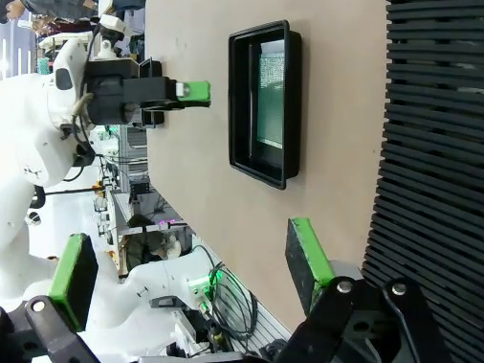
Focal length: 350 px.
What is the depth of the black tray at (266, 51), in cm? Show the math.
True size ~ 19.2 cm
Edges: (265, 25), (265, 182)
Apparent size = 182 - 25 = 157 px
Distance = focal length * true size / apparent size = 350 * 19.2 / 157 = 42.8 cm
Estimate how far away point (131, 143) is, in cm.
265.2
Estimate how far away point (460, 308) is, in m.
0.185
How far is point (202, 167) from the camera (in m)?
0.685
